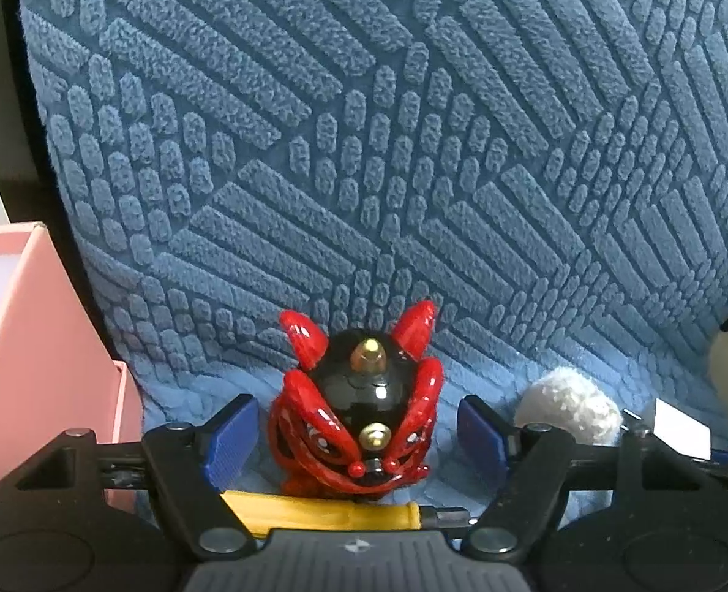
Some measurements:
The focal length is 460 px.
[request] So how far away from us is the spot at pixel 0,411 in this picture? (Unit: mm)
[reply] 88
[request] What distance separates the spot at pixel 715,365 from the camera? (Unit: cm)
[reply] 25.0
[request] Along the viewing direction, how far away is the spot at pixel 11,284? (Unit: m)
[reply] 0.102
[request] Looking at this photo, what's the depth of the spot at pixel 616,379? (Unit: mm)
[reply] 245
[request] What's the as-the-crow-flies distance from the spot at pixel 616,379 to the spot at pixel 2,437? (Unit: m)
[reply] 0.290
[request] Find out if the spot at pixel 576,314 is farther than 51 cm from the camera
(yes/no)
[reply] no
